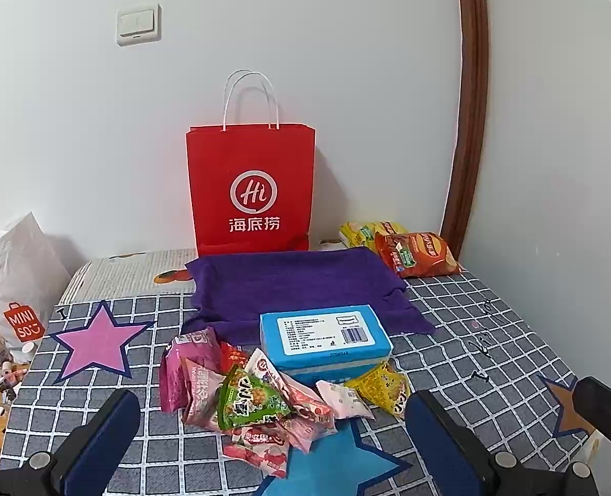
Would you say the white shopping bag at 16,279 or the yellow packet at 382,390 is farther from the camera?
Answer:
the white shopping bag
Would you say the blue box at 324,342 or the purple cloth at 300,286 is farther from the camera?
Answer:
the purple cloth
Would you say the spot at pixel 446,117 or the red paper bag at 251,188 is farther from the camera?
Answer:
the spot at pixel 446,117
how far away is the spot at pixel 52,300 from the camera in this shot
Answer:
49.7 cm
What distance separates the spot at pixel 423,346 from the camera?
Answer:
45.0 cm
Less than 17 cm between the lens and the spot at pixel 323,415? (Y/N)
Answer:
N
